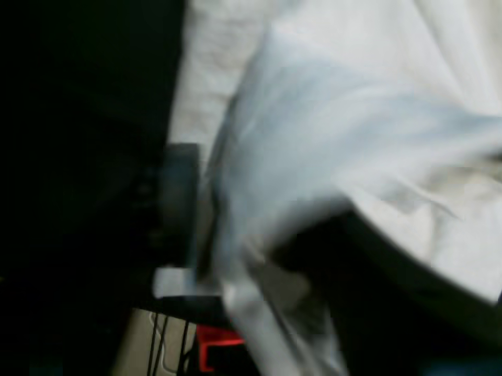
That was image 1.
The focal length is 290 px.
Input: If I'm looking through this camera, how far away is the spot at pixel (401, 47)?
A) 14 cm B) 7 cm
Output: A
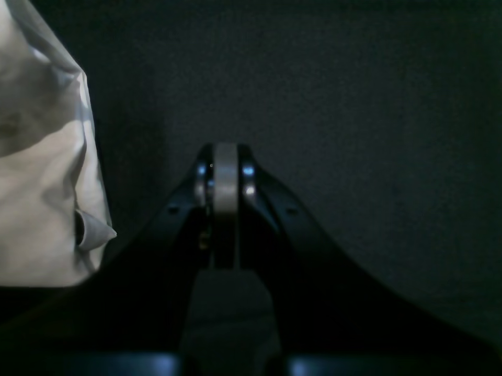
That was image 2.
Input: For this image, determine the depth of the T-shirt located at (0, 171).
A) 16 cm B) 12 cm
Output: A
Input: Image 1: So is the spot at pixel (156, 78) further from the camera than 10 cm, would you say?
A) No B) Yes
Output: B
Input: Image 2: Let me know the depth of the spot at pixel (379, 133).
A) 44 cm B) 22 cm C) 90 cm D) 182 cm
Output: B
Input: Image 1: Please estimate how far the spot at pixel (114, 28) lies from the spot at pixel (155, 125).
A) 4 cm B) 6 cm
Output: B
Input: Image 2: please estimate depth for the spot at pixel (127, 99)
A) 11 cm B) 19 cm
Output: B
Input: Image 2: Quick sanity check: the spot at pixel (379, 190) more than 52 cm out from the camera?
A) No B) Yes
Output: A
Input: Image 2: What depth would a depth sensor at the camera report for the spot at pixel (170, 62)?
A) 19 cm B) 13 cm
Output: A
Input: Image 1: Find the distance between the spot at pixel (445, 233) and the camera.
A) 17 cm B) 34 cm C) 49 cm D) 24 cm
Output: A
